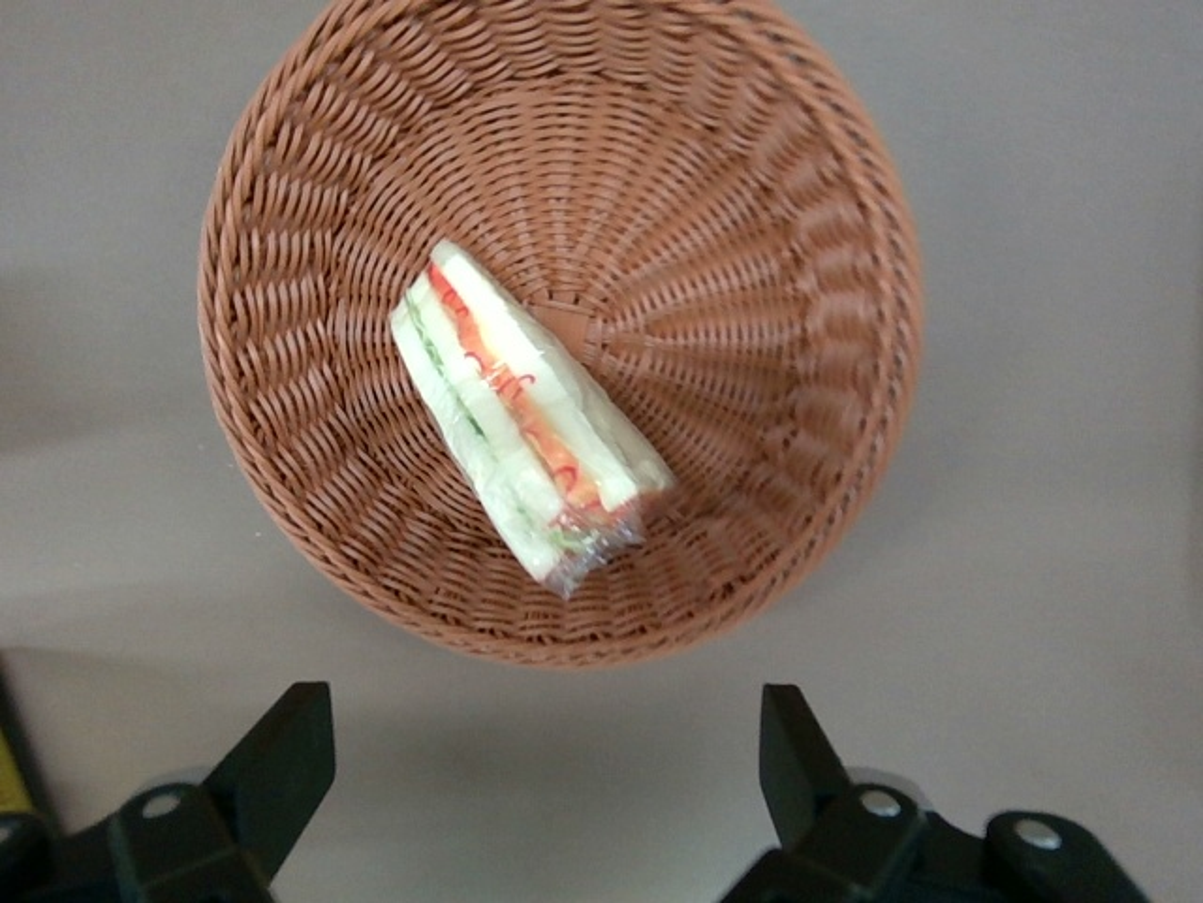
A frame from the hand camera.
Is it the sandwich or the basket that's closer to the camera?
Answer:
the sandwich
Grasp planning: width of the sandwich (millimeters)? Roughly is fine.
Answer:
roughly 57 millimetres
